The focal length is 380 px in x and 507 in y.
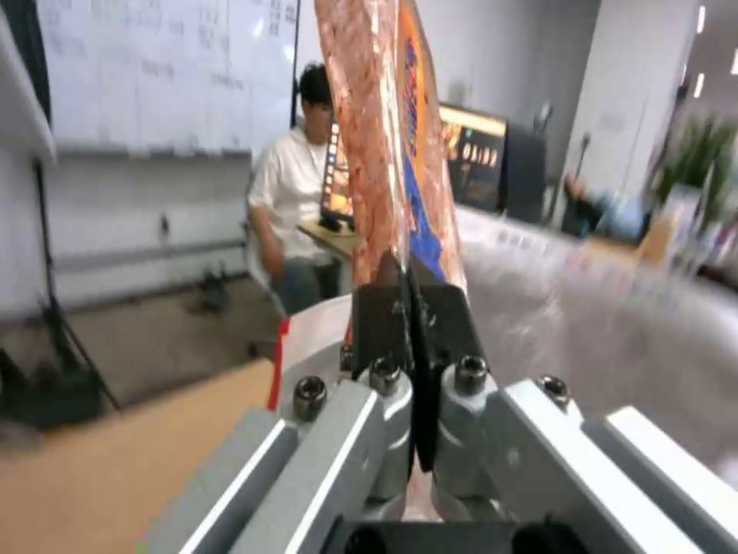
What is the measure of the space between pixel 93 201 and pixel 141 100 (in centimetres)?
55.1

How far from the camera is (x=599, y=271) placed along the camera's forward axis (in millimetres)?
311

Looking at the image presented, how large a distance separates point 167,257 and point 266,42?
1.367 metres

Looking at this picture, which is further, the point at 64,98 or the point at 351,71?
the point at 64,98

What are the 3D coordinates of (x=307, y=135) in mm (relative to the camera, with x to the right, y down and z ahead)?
(-294, -524, 1818)

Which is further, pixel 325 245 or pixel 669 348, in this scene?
pixel 325 245

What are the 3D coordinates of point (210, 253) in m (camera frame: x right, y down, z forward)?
(-1.230, -0.151, 2.912)

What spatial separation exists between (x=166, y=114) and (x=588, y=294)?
8.709 ft

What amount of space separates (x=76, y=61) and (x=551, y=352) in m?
2.582

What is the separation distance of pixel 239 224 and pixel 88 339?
46.55 inches

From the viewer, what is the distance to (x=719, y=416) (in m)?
0.220

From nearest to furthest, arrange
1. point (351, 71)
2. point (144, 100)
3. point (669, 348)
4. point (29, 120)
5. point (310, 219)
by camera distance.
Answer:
point (351, 71) → point (669, 348) → point (29, 120) → point (310, 219) → point (144, 100)

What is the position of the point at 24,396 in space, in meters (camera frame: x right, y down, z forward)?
(-1.480, 0.378, 1.603)

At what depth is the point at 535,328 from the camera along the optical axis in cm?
31.3

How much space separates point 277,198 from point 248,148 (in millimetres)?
1234

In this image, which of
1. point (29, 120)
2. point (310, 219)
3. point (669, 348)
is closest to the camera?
point (669, 348)

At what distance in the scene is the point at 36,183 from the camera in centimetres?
206.5

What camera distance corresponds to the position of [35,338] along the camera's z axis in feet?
6.757

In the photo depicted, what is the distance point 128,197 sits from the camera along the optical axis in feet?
7.940

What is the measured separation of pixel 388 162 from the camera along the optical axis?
134 millimetres

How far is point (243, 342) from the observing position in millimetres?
2474

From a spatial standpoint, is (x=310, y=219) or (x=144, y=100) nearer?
(x=310, y=219)

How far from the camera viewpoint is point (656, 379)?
0.255 meters
